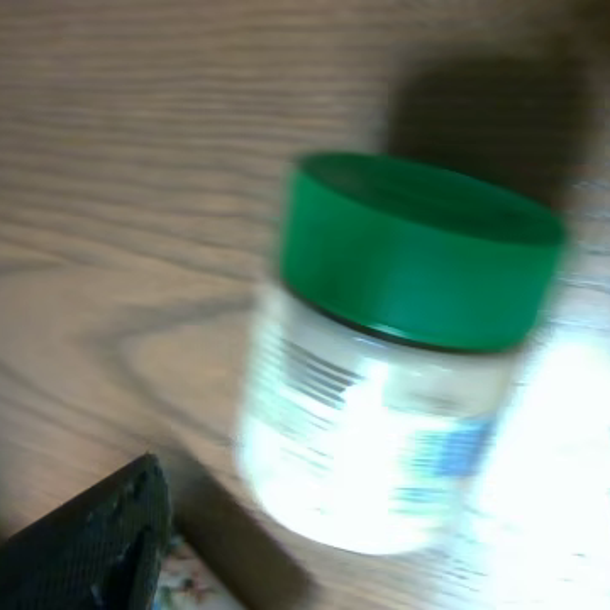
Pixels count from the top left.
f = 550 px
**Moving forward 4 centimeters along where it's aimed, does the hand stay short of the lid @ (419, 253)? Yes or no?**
no

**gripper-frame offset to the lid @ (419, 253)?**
right: 0.6 centimeters, up: 3.8 centimeters and forward: 2.0 centimeters

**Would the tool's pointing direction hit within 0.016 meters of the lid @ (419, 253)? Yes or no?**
no

